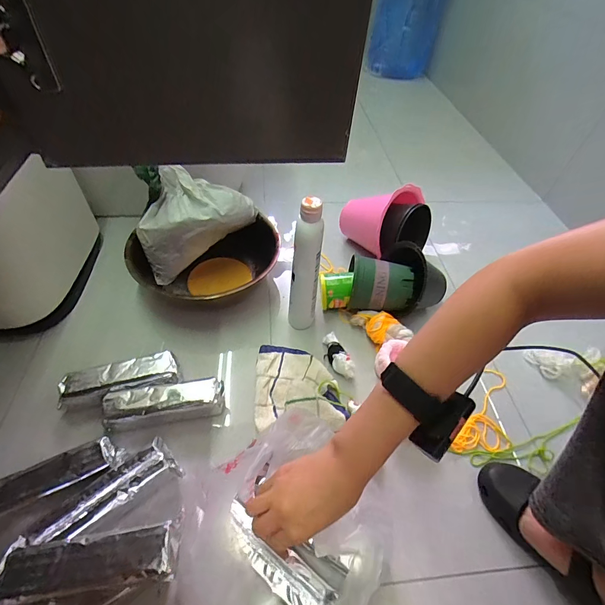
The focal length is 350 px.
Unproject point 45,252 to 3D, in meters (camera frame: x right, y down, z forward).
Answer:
(-0.448, -0.088, 0.612)

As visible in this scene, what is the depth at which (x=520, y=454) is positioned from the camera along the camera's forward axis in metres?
0.53

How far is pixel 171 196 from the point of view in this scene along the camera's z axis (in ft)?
2.08

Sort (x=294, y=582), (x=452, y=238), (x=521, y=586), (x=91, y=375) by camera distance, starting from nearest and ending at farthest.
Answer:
1. (x=294, y=582)
2. (x=521, y=586)
3. (x=91, y=375)
4. (x=452, y=238)

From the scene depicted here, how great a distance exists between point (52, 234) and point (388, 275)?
0.60m

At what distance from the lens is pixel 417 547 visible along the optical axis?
45.1cm

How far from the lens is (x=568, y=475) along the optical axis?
34.2cm

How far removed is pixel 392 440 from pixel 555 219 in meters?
0.95

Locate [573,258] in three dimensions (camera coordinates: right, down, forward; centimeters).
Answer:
(19.5, -3.1, 25.2)

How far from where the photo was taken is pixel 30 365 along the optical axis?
1.928 ft

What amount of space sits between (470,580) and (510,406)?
28.6 centimetres

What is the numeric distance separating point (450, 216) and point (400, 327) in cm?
52.8

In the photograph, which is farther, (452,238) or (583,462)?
(452,238)

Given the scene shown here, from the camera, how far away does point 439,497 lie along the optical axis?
494mm

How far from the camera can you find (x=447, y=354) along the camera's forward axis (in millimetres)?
323

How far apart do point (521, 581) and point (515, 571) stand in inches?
0.40

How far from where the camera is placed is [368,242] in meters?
0.81

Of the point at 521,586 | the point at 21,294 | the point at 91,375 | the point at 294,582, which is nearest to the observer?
the point at 294,582

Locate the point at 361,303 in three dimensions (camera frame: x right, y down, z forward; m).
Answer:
(0.111, 0.003, 0.658)

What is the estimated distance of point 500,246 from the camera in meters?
1.03

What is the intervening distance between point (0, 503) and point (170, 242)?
1.401 ft

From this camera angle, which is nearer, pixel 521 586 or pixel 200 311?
pixel 521 586
